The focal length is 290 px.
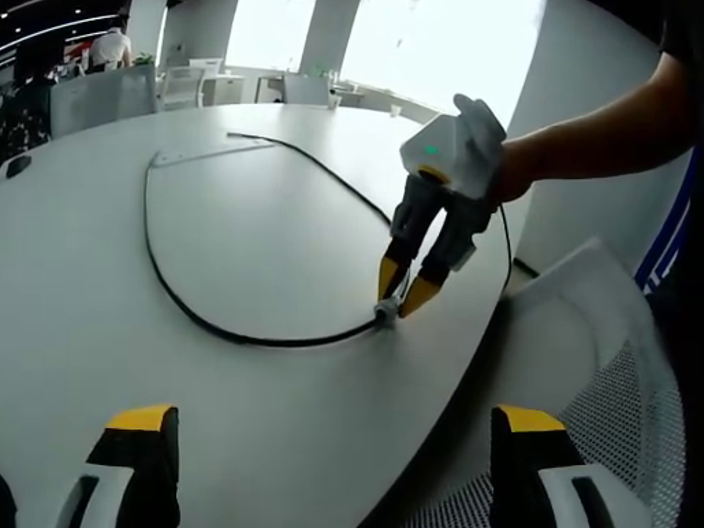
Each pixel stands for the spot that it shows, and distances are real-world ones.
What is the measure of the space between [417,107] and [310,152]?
2.27 m

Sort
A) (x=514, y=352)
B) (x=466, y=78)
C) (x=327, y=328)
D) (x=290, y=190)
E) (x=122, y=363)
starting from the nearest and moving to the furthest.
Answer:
1. (x=122, y=363)
2. (x=327, y=328)
3. (x=514, y=352)
4. (x=290, y=190)
5. (x=466, y=78)

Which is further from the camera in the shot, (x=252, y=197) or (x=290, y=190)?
(x=290, y=190)

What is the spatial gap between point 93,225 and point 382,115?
72.74 inches

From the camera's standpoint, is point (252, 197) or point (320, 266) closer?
point (320, 266)

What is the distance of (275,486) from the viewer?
13.9 cm

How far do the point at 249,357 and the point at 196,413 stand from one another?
64 mm

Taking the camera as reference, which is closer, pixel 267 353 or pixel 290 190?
pixel 267 353

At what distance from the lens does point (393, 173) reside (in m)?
0.69

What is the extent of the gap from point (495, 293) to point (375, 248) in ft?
0.62

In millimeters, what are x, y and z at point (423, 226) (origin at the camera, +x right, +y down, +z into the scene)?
(70, -37, 278)

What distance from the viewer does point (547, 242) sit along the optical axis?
2019 millimetres

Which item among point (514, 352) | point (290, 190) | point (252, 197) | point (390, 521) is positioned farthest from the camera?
point (290, 190)

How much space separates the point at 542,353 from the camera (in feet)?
0.84

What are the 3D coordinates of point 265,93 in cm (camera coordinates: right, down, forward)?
(-103.0, -214.6, 305.3)

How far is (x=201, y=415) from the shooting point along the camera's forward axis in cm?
16.1

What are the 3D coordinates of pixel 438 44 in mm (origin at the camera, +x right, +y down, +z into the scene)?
(855, -2112, 2100)

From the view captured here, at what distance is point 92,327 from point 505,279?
0.54 meters

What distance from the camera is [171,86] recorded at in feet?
7.08

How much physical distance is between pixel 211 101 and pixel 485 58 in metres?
3.08

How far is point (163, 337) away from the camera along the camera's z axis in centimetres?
19.7

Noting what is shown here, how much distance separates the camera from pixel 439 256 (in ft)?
0.84

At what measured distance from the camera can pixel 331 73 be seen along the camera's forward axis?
2755mm
